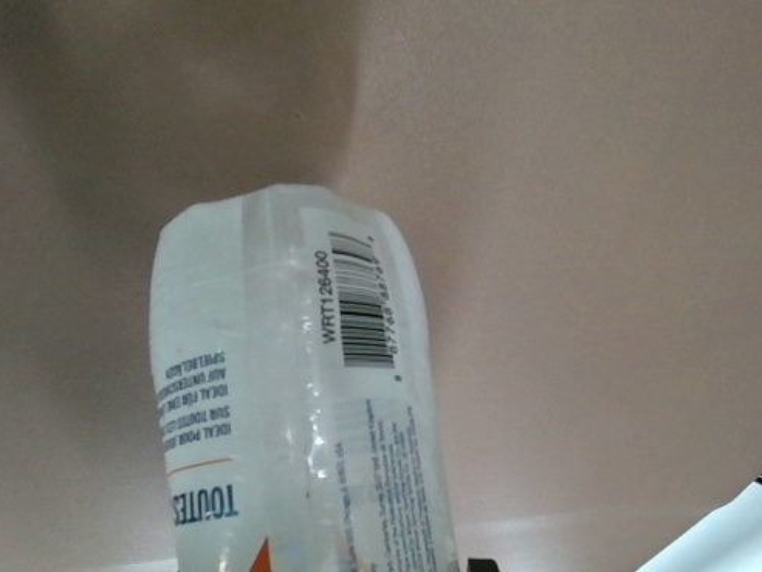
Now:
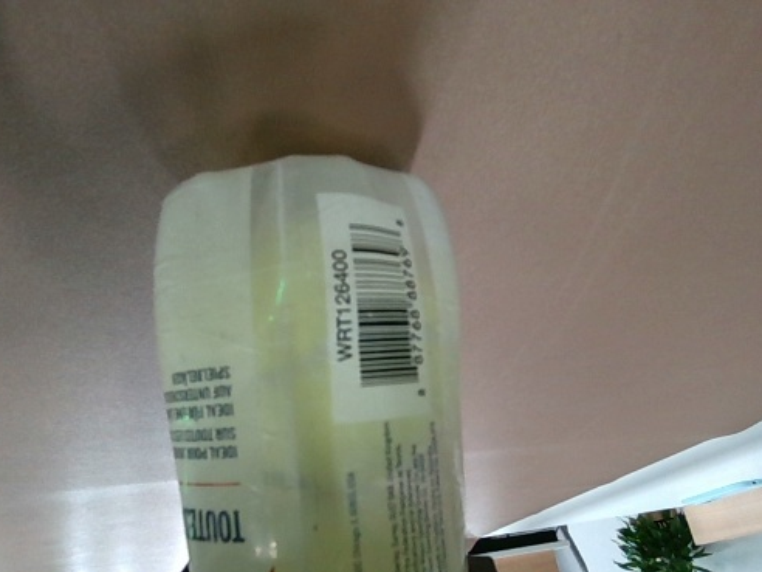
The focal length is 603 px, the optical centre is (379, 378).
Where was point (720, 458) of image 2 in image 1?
[753, 544]
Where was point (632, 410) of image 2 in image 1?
[582, 471]
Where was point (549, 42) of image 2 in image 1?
[258, 125]
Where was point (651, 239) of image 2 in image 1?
[457, 277]
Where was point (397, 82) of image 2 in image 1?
[163, 165]
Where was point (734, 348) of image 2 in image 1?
[638, 391]
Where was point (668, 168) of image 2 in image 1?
[424, 211]
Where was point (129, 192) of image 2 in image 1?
[7, 263]
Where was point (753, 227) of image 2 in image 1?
[548, 260]
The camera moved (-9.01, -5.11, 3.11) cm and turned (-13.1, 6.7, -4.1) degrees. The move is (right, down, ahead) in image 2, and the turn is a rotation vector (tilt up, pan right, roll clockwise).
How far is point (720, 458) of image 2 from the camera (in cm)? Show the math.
Same point in image 1: (753, 544)
Lens distortion: small
Without the rotation = (753, 544) rotated by (13.1, -6.7, 4.1) degrees = (643, 418)
Disparity in x = 643 - 720 = -77 px
Pixels from centre = 643 - 379 = 264 px
Depth = (focal length · move right - pixels from centre · move ahead) / disparity = (603 · (-9.01) - 264 · 3.11) / (-77) = (-5433.03 - 821.04) / (-77) = -6254.07 / (-77) = 81.2 cm
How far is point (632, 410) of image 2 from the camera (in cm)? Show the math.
Same point in image 1: (582, 471)
Lens distortion: small
Without the rotation = (582, 471) rotated by (13.1, -6.7, 4.1) degrees = (502, 343)
Disparity in x = 502 - 632 = -130 px
Pixels from centre = 502 - 379 = 123 px
Depth = (focal length · move right - pixels from centre · move ahead) / disparity = (603 · (-9.01) - 123 · 3.11) / (-130) = (-5433.03 - 382.53) / (-130) = -5815.56 / (-130) = 44.7 cm
